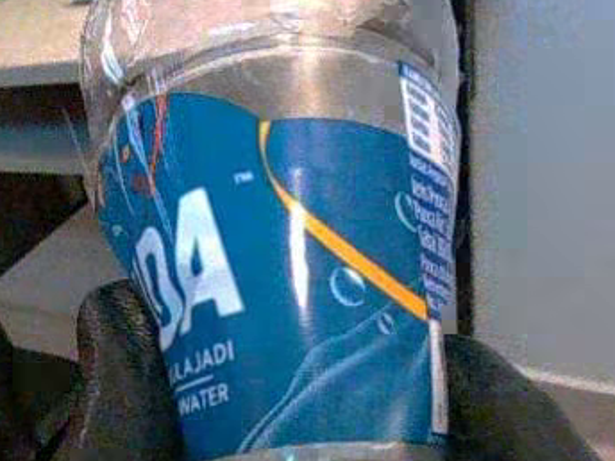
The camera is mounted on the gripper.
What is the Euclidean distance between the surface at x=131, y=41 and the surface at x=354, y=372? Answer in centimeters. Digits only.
4.8

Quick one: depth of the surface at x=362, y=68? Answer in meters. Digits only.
0.086

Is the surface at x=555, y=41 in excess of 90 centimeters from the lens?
no

